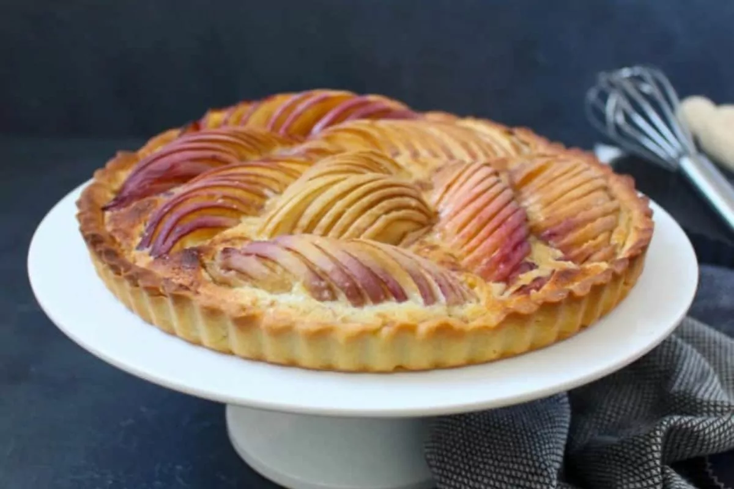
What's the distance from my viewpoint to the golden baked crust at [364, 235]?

59.6 centimetres

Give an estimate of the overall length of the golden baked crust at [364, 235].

24.5 centimetres

